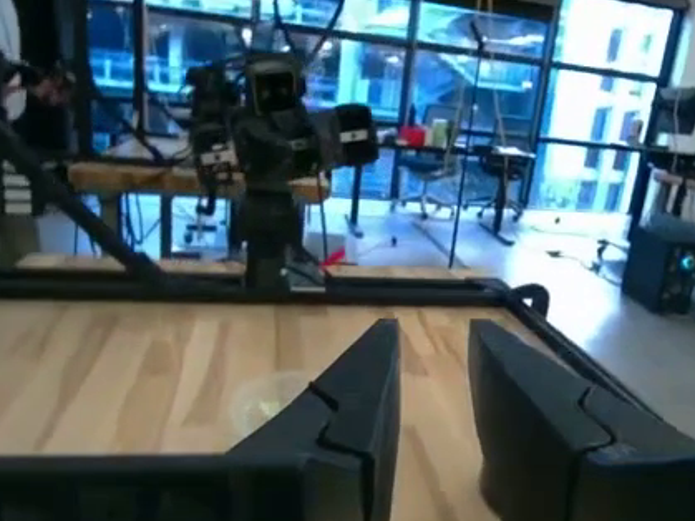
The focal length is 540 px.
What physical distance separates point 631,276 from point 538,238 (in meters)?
1.261

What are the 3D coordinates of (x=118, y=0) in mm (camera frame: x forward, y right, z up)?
(3640, -1487, 1698)

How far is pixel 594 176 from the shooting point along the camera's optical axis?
189.79 inches

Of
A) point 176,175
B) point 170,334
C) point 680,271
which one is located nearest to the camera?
point 170,334

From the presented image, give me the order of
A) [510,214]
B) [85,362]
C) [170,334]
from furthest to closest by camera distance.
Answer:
[510,214], [170,334], [85,362]

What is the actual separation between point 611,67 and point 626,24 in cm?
38.1

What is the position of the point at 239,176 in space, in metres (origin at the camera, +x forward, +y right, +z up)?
(0.581, -0.112, 0.088)

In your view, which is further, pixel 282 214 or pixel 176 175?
pixel 176 175

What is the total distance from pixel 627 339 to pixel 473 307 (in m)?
2.458

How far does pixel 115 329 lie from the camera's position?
65.3cm

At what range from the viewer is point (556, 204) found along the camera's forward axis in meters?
4.866

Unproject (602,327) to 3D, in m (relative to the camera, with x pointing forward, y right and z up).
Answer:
(2.987, 1.471, -0.387)

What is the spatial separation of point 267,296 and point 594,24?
4.911 m

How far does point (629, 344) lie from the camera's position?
9.136 feet

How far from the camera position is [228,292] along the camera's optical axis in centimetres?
74.7

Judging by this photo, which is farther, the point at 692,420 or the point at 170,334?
the point at 692,420

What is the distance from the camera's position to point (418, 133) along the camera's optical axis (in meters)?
4.339

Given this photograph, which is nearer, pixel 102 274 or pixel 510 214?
pixel 102 274

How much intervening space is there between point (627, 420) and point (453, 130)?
178.01 inches

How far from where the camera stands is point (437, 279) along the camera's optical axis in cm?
87.4

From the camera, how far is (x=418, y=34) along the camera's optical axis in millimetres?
4519

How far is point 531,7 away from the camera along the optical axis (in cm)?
453.2

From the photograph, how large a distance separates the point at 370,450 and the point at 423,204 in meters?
4.698
